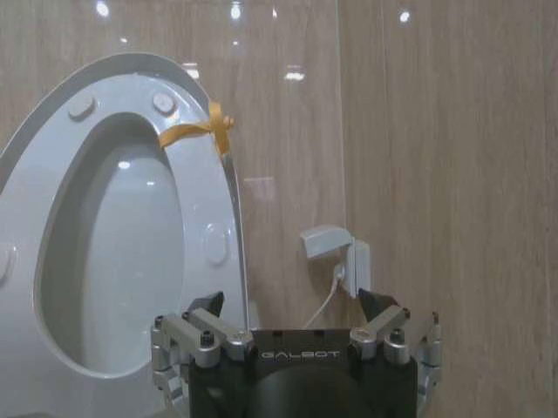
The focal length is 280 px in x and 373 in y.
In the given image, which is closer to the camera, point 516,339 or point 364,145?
point 516,339

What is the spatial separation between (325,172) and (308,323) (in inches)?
11.69

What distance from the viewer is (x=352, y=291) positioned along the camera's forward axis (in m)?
0.631

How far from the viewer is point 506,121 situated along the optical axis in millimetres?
297

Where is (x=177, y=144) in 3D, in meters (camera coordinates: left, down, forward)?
(0.163, -0.080, 0.442)

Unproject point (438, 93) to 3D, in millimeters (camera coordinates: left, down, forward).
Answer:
(-229, -131, 407)

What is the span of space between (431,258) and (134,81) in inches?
20.68

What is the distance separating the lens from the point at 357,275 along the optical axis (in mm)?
603

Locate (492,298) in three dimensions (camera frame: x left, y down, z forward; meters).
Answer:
(-0.241, 0.073, 0.317)

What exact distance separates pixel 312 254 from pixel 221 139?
0.304m

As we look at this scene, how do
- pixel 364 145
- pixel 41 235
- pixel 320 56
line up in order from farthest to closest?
pixel 320 56 > pixel 364 145 > pixel 41 235

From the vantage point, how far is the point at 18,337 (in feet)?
1.217

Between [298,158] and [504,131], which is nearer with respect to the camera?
[504,131]

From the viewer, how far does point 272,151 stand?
746 mm

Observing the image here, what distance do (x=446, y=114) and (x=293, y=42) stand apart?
50.2 centimetres

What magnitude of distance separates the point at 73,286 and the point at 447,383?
22.30 inches

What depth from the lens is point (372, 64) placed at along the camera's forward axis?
0.617 metres

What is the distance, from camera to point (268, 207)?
0.734 metres

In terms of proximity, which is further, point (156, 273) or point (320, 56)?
point (320, 56)

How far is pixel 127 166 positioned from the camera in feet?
1.588

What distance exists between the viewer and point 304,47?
77.8 centimetres

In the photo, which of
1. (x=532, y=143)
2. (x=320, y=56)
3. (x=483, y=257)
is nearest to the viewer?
(x=532, y=143)

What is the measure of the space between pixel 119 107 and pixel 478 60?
20.26 inches
